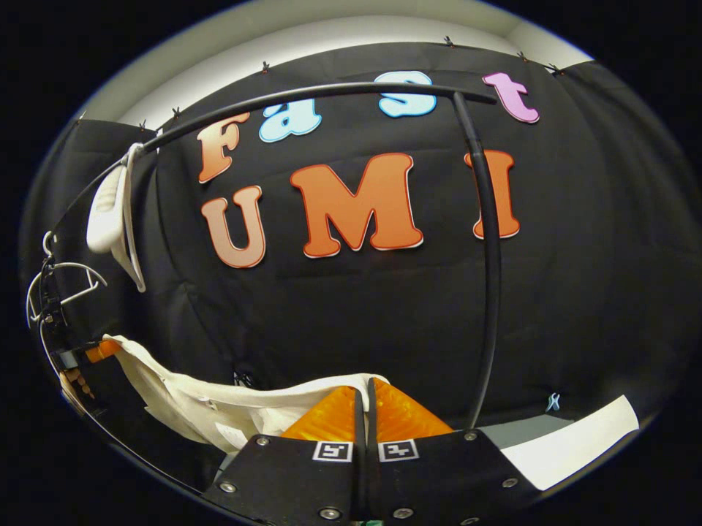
Q: From the camera, how far is the spot at pixel (238, 166)? Use millimeters.
A: 762
Q: How far are the spot at pixel (344, 204) and the spot at pixel (540, 218) from each other? Use millimeters.
A: 666
Q: Seen from the camera, which is farther off, the spot at pixel (306, 314) or the spot at pixel (450, 262)?
A: spot at pixel (306, 314)
Q: At what distance from the camera does the spot at pixel (344, 204) appear? Use millimeters.
A: 700
